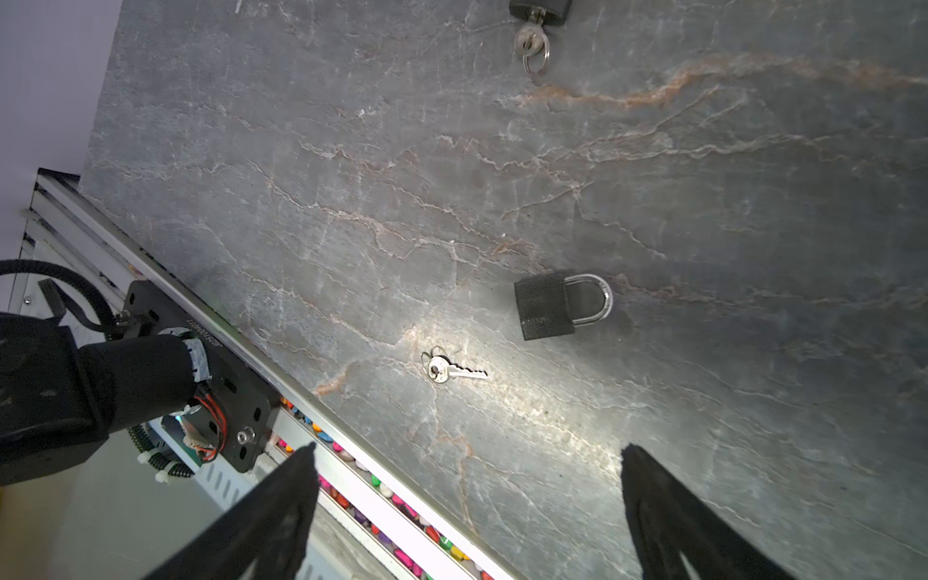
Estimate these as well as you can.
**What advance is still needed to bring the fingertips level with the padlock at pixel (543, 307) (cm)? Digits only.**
9.2

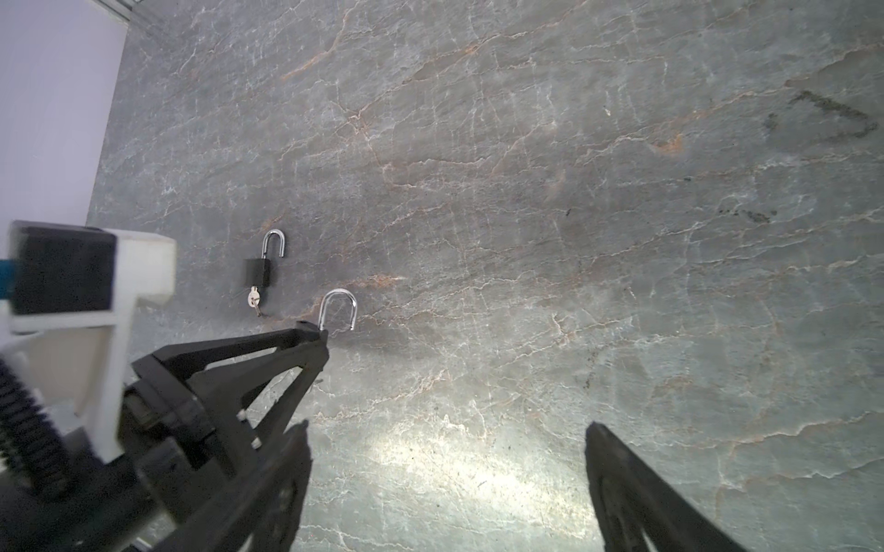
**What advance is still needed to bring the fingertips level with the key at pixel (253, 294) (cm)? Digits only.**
22.3

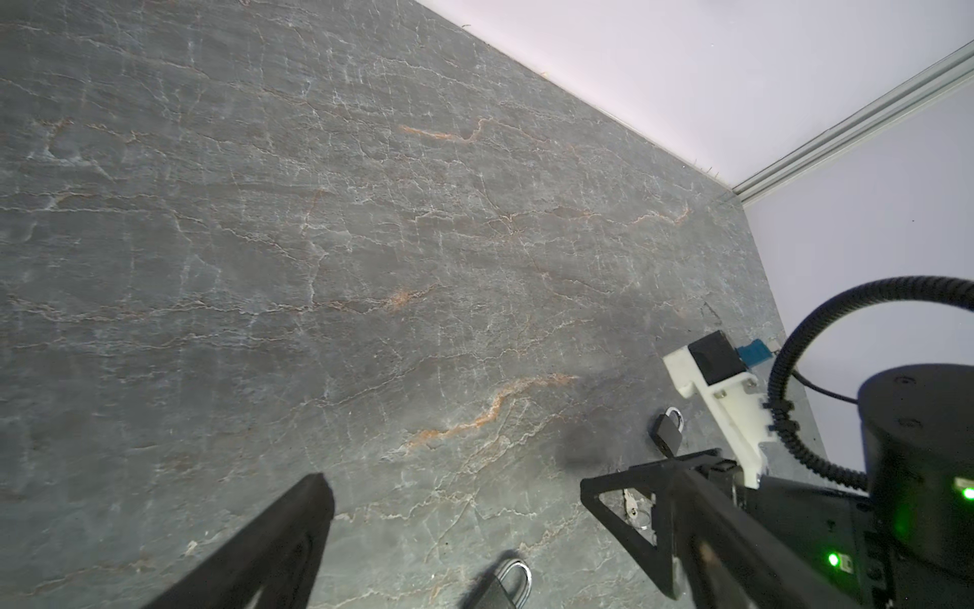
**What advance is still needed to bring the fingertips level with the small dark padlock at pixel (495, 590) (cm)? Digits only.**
6.1

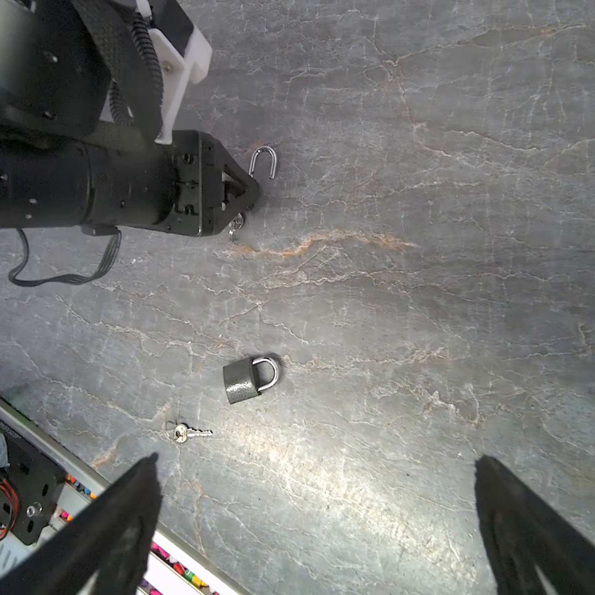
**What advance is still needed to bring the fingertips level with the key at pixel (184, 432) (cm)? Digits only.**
16.1

